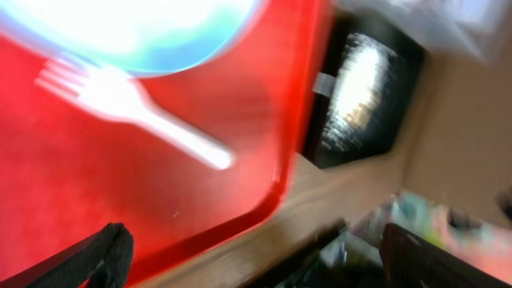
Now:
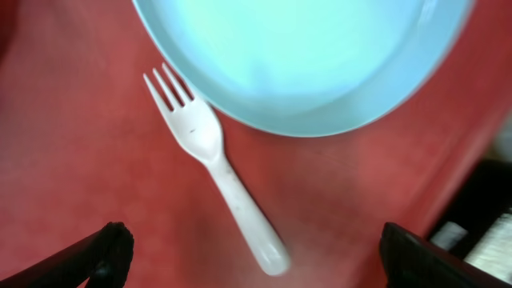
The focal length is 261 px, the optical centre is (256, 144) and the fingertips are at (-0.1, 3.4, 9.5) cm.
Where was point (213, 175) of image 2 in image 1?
[150, 125]
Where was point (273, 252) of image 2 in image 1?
[220, 152]
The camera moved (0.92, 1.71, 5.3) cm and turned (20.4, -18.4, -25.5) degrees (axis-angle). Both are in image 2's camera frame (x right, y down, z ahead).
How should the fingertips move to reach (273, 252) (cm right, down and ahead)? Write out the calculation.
In image 1: (220, 152)
Lens distortion: small
Without the rotation = (220, 152) rotated by (-20.4, 18.4, 25.5) degrees = (281, 249)
Parallax in x = 281 - 273 = 8 px, too small to triangulate
Estimated depth ≈ 17.8 cm
Right of the camera = (x - centre x) × depth / focal length = (273 - 256) × 17.8 / 261 = 1.2 cm
Down from the camera = (y - centre y) × depth / focal length = (252 - 144) × 17.8 / 261 = 7.4 cm
From the fingertips = (right, down, depth) - fingertips = (1.2, 7.4, 17.8) - (-0.1, 3.4, 9.5) = (1.3, 4.0, 8.3) cm
Would the fingertips close on that exact spot? no
